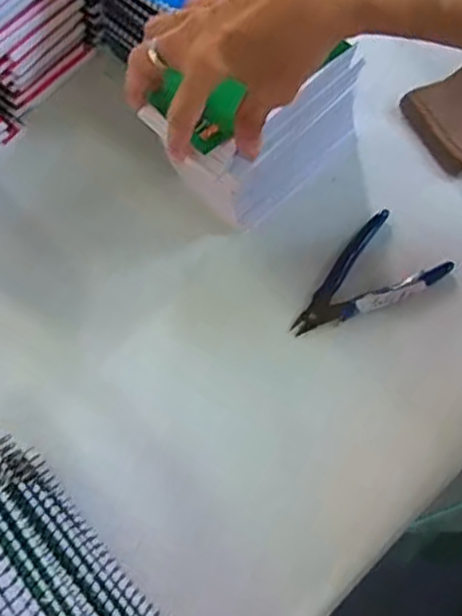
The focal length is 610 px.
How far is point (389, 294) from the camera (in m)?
0.444
